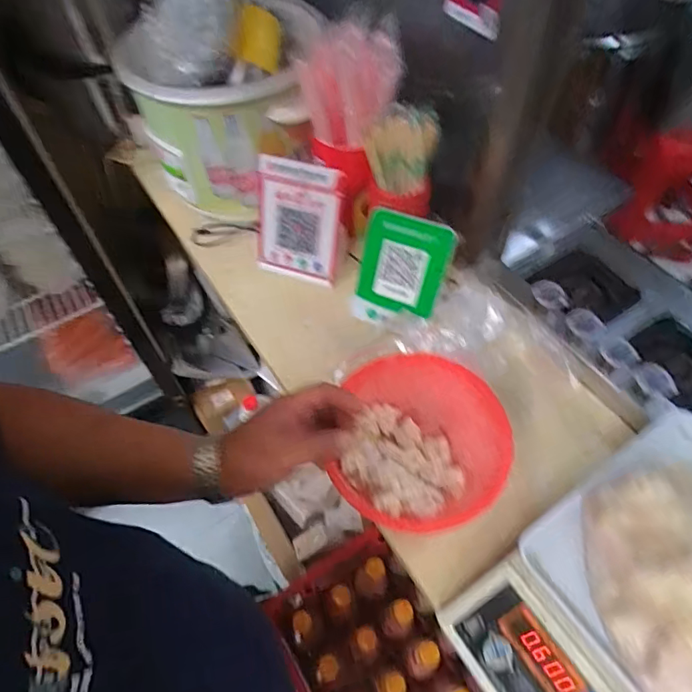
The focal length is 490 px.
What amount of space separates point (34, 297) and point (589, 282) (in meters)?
1.23

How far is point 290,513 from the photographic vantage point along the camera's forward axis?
43.66 inches

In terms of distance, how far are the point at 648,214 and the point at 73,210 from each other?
2.04 m

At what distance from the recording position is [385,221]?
24.62 inches

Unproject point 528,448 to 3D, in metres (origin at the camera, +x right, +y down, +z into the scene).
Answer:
(0.225, 0.126, 0.609)

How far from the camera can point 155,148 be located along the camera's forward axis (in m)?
0.86

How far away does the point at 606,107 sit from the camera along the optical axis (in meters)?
1.75

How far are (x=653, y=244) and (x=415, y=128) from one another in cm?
181.2

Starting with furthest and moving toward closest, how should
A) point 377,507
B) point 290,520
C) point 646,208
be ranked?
point 646,208 > point 290,520 > point 377,507

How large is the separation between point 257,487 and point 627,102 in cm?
199.5

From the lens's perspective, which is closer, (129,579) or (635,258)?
(129,579)

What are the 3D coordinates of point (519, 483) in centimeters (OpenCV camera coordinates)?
(21.1, 16.7, 60.3)

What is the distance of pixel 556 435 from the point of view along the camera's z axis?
23.97 inches

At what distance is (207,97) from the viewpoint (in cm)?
61.9

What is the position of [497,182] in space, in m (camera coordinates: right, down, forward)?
(0.202, -0.218, 0.656)

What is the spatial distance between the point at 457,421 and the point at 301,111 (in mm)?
469

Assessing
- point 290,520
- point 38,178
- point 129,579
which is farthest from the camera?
point 290,520

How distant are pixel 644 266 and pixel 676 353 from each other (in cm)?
22.2

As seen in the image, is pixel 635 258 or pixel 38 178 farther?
pixel 635 258

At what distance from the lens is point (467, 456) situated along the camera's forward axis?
1.974ft

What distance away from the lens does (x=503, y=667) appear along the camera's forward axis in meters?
0.44

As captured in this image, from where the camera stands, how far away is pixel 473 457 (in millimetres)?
598

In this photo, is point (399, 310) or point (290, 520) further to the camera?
point (290, 520)
